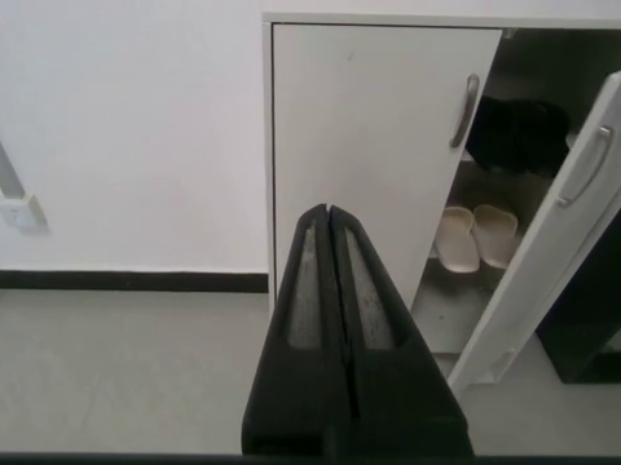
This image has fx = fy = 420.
please estimate depth for the light slippers at (476, 239)
Answer: 78.5 cm or so.
What depth does the camera see the spot at pixel (466, 182) at?
Answer: Looks like 88.4 cm.
Between the spot at pixel (4, 94) and the spot at pixel (44, 257), how far is it?
Answer: Somewhere around 41.5 cm.
